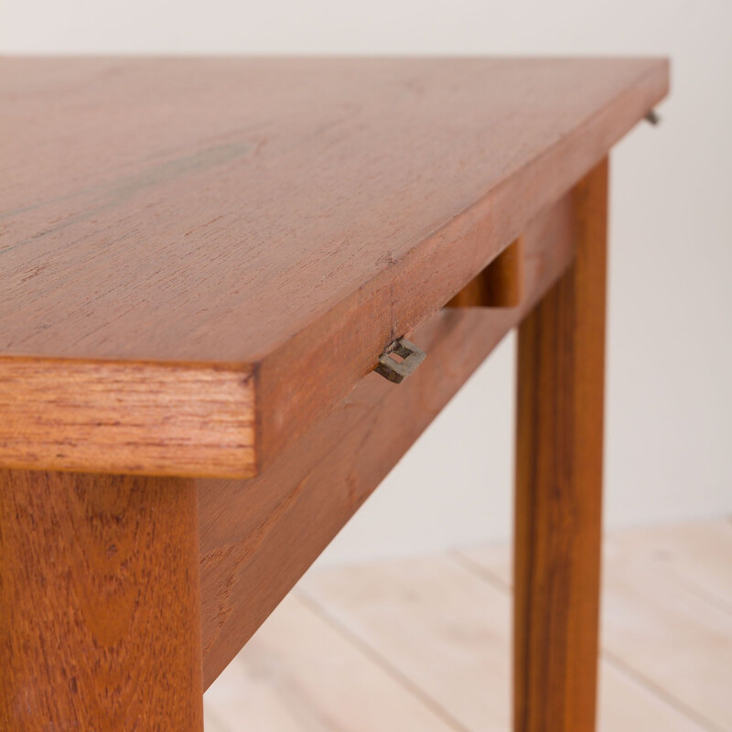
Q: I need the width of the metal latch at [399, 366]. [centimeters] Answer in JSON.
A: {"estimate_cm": 1.6}
